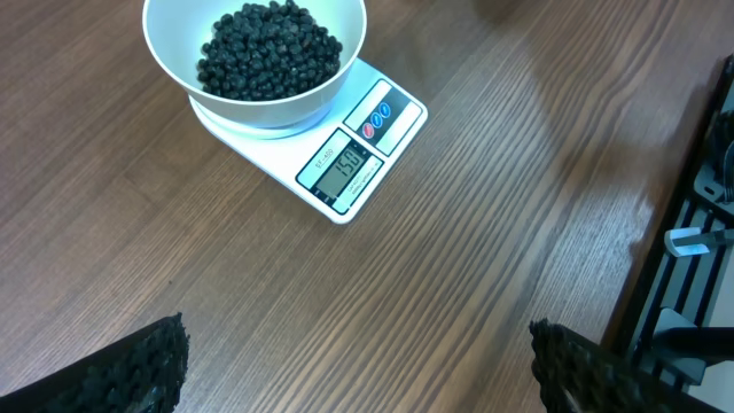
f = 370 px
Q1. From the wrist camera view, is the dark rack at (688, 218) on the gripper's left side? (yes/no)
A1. No.

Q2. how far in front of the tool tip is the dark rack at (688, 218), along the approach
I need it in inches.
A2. 10.2 inches.

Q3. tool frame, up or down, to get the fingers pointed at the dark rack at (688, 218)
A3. Down.

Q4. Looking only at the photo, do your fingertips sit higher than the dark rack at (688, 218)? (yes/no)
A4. No.

